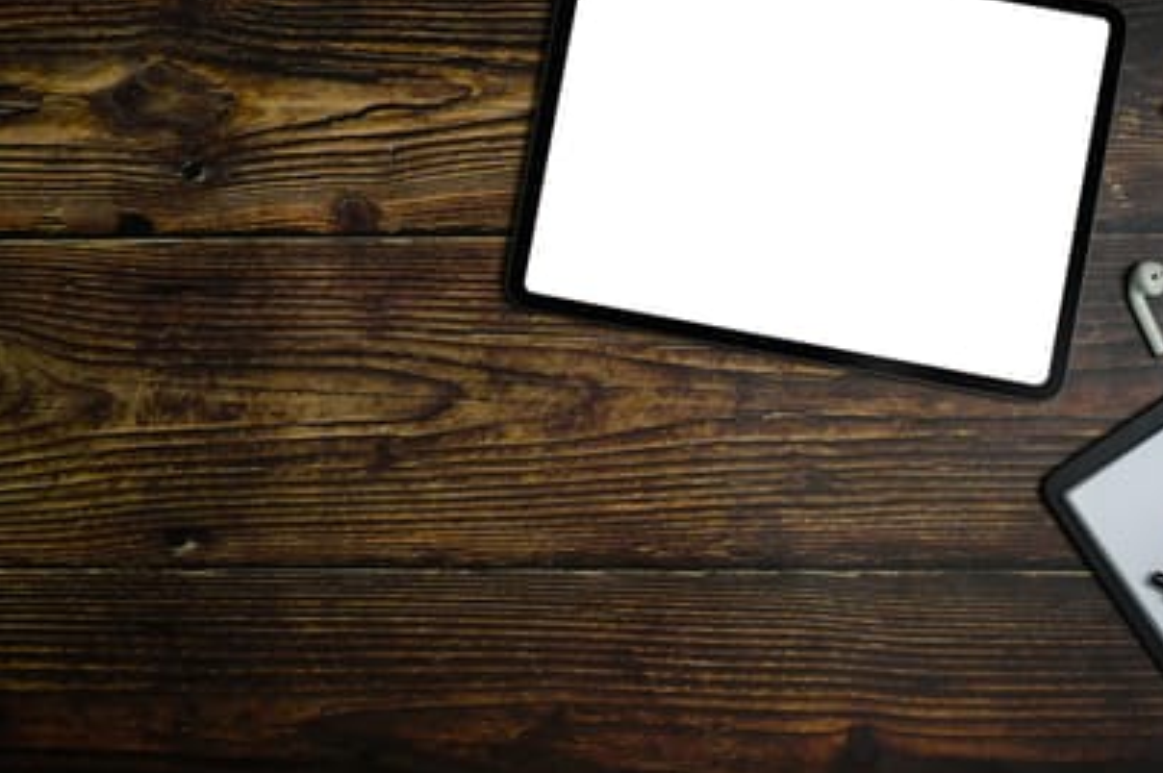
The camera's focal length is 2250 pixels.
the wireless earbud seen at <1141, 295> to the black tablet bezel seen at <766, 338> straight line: 16.5 cm
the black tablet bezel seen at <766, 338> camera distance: 99.1 cm
